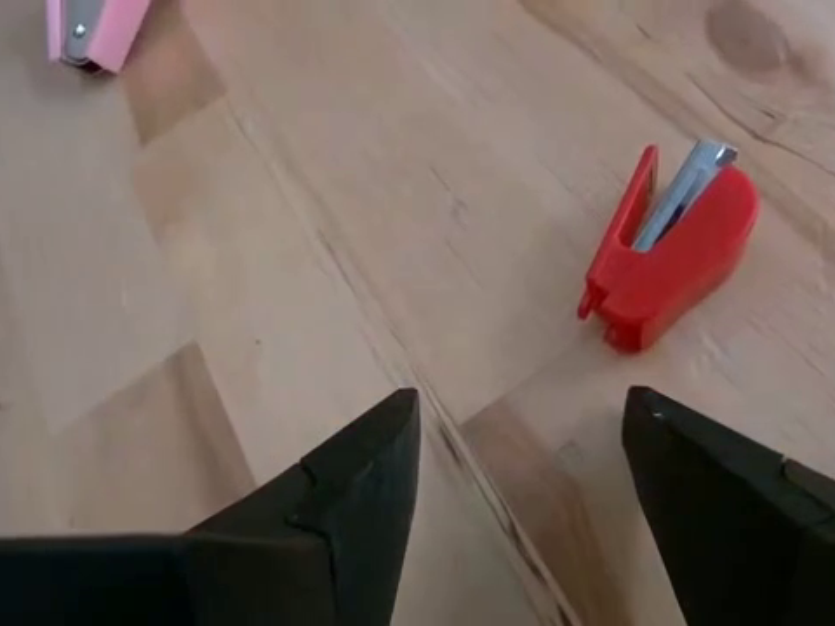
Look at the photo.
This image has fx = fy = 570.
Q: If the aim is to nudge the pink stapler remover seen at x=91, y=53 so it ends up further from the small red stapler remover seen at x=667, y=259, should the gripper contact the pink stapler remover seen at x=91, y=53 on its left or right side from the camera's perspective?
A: right
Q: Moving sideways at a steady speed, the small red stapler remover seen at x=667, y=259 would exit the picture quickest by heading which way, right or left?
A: right
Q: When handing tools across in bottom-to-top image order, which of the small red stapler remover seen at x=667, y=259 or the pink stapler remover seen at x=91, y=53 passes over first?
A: the small red stapler remover
